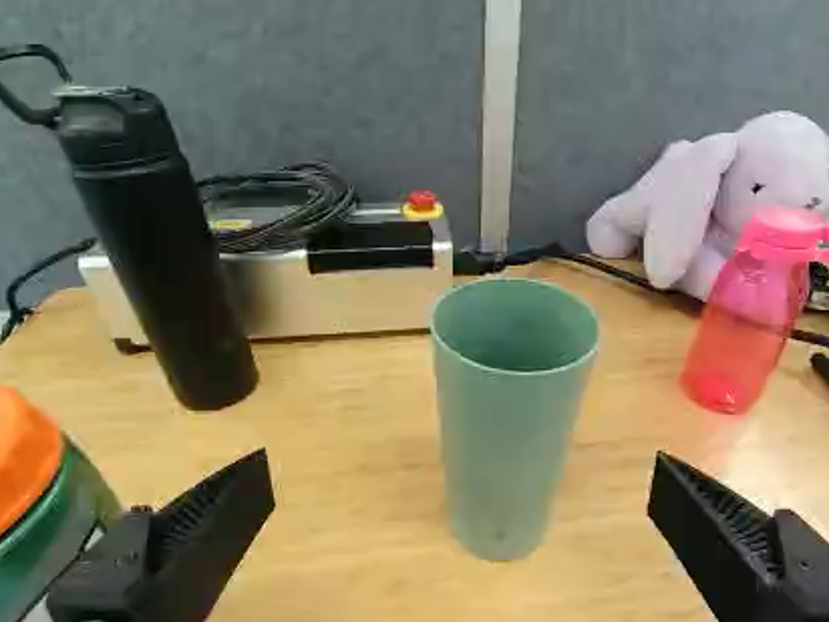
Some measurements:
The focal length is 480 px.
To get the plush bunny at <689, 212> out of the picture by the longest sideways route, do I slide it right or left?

Left

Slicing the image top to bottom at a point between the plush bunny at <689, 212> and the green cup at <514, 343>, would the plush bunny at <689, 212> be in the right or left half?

Right

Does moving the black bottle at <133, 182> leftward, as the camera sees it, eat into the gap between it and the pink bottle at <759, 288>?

No

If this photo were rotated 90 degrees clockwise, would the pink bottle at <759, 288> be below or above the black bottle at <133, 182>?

Below

